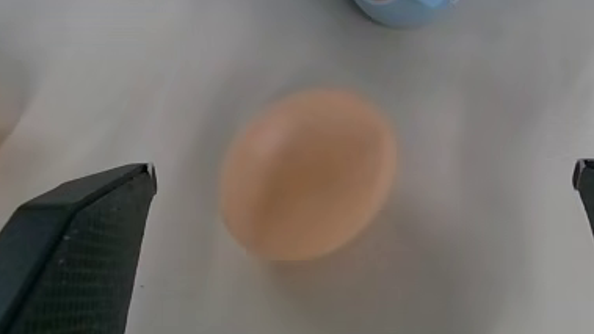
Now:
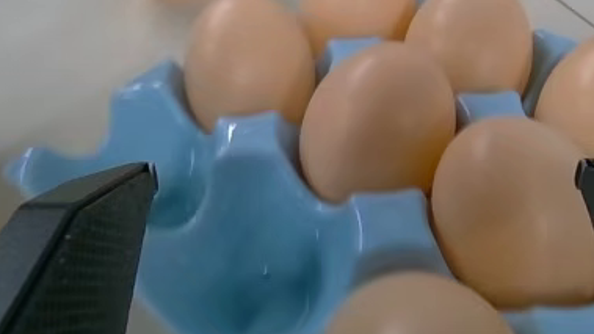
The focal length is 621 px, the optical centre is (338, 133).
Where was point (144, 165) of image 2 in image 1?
on the gripper
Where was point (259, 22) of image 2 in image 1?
out of view
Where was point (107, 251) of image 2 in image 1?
on the gripper
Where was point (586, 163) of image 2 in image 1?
on the gripper
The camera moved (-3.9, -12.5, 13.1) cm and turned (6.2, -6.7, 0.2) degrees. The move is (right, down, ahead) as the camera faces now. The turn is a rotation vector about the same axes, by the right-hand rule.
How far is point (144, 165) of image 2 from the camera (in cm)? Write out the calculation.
Same point in image 1: it moves with the camera, so can't triangulate
Depth ≈ 10.2 cm
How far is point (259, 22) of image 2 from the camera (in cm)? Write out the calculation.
Same point in image 1: out of view, so can't triangulate
Depth ≈ 18.5 cm
